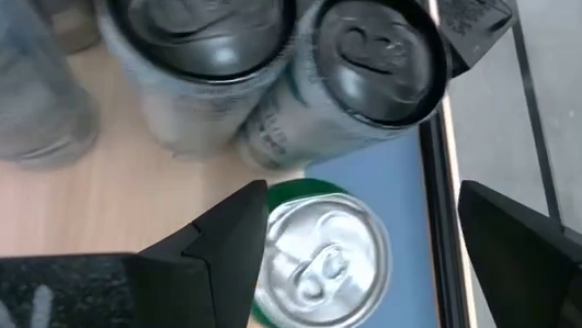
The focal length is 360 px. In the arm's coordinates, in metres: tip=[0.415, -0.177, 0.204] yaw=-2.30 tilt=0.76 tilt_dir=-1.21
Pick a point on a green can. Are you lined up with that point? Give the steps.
Green can: at (320, 256)
Spot straight below the gripper: (327, 207)
Gap right in the image ≈ -0.002 m
Gap up in the image ≈ -0.018 m
Image right, in the arm's axes = (cos(yaw), sin(yaw)) = (cos(-2.30), sin(-2.30)) = (-0.666, -0.746)
Image up, in the arm's axes = (-sin(yaw), cos(yaw)) = (0.746, -0.666)
Move = gap right × image right + gap up × image up = -0.002 × (-0.666, -0.746) + (-0.018) × (0.746, -0.666) = (-0.012, 0.013) m
Goal = tip + move = (0.415, -0.177) + (-0.012, 0.013) = (0.403, -0.164) m
Distance to move = √((-0.012)² + 0.013²) = 0.018 m
Lined up (within 0.02 m)? 0.018 < 0.02, so yes
